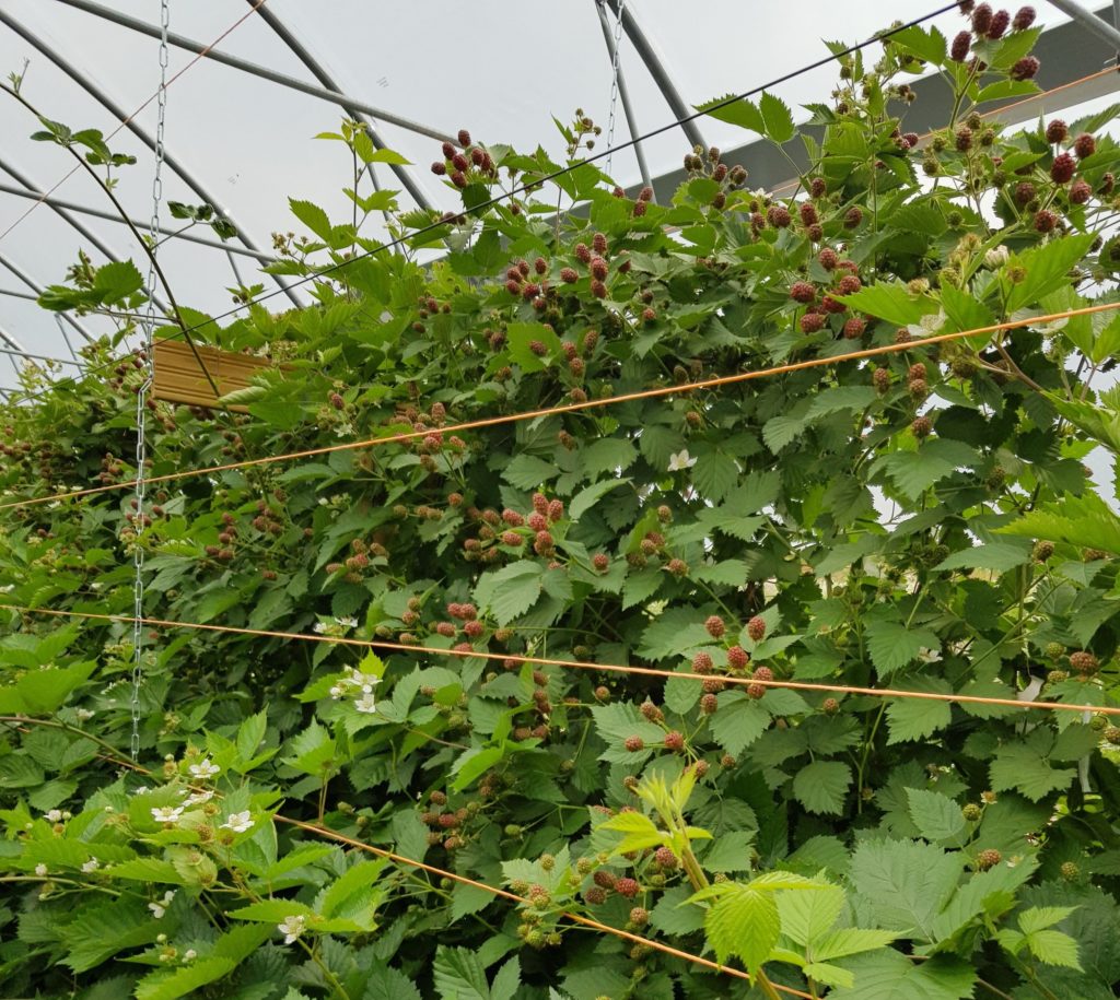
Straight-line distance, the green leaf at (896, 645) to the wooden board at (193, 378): 1.4 metres.
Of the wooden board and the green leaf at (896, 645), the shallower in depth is the green leaf.
